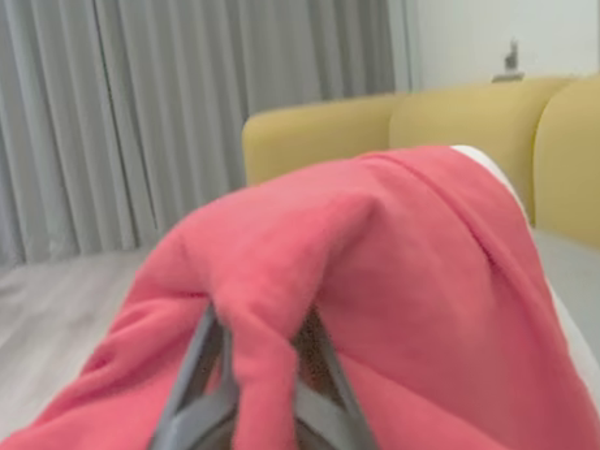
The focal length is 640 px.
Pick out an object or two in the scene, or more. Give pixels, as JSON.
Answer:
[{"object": "cloth", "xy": [415, 316]}]

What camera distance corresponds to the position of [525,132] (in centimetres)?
162.0

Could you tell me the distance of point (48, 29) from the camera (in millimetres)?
3369

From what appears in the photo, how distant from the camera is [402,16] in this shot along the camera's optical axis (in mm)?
3410

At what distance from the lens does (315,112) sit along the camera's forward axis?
2823 mm

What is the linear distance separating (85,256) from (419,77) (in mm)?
2041

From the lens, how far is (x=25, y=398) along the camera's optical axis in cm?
168.6

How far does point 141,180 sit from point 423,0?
174.3 centimetres

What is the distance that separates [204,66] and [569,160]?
2478mm

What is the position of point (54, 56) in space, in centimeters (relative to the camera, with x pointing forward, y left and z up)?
(339.4, 132.3, 90.7)

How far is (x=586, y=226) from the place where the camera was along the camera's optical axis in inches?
54.85

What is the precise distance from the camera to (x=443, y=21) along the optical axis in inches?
112.91

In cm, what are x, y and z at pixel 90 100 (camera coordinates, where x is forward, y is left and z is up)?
(346.0, 114.8, 68.1)

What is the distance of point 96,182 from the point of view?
3.535 metres
